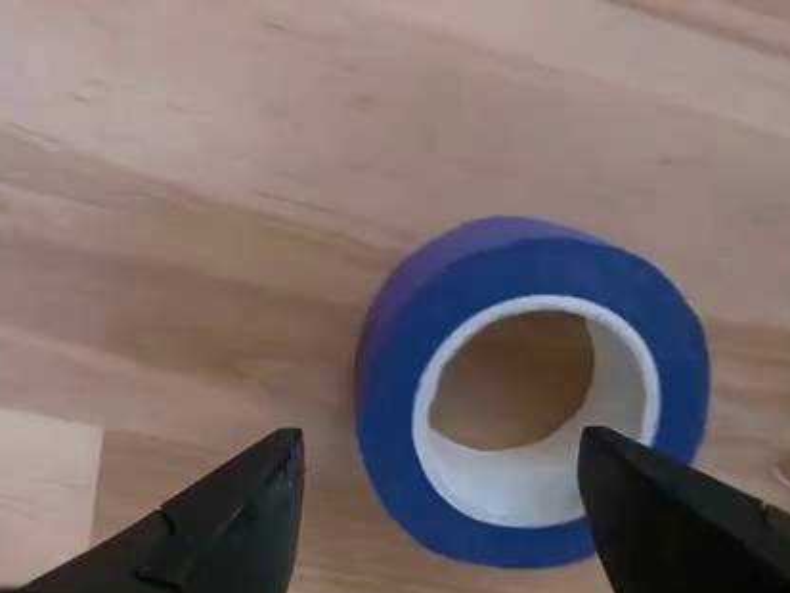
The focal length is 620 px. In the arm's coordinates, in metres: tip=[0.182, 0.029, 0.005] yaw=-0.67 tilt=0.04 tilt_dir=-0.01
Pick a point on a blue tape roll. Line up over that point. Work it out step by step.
Blue tape roll: at (532, 393)
Where the gripper would land: (442, 408)
Offset right in the image ≈ 0.019 m
Offset up in the image ≈ 0.002 m
Image right, in the arm's axes = (cos(yaw), sin(yaw)) = (cos(-0.67), sin(-0.67)) = (0.784, -0.621)
Image up, in the arm's axes = (-sin(yaw), cos(yaw)) = (0.621, 0.784)
Move = offset right × image right + offset up × image up = 0.019 × (0.784, -0.621) + 0.002 × (0.621, 0.784) = (0.016, -0.010) m
Goal = tip + move = (0.182, 0.029) + (0.016, -0.010) = (0.198, 0.019) m
Length of the move = √(0.016² + (-0.010)²) = 0.019 m
Lined up already (within 0.02 m)? 0.019 < 0.02, so yes
